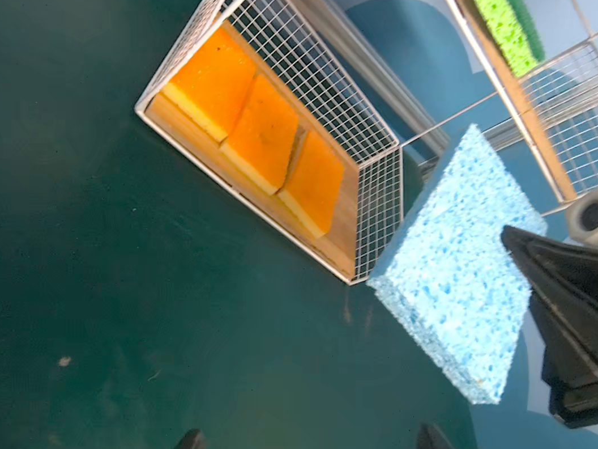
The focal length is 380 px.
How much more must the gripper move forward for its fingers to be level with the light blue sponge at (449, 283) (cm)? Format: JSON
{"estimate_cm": 7.3}

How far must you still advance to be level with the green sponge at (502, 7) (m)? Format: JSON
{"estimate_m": 0.190}

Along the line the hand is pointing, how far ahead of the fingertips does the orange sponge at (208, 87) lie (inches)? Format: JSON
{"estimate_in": 11.2}

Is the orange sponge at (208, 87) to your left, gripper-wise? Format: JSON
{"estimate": true}

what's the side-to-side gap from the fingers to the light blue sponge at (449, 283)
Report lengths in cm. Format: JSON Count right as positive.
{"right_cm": 6.0}

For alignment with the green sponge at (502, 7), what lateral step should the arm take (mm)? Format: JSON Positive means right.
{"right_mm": 112}

